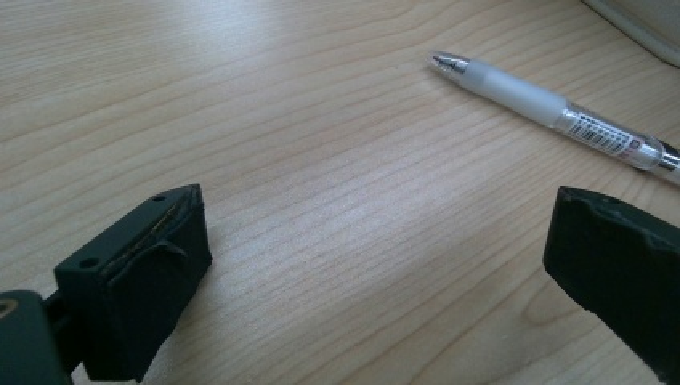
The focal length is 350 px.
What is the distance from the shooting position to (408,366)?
0.298ft

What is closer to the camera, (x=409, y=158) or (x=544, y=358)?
(x=544, y=358)

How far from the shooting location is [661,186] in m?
0.130

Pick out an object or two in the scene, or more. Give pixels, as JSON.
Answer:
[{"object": "clear pen", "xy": [554, 109]}]

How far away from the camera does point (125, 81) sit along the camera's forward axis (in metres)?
0.121

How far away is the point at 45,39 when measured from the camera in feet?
0.408

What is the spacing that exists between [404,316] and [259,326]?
1.56 inches

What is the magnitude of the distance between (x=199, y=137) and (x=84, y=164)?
34mm

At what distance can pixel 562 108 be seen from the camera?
128 millimetres

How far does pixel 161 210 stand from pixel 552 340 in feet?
0.355

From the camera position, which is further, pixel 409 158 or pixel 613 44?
pixel 613 44

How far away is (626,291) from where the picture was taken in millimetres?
67

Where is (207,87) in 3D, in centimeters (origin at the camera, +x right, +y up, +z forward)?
(-4.7, 3.8, 12.4)

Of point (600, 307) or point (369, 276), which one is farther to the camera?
point (369, 276)

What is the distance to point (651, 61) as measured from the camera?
0.166 meters

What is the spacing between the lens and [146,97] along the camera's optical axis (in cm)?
11.9

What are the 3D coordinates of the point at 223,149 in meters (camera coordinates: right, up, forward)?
(-0.038, 0.014, 0.113)

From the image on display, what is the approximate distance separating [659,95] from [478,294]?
137 mm
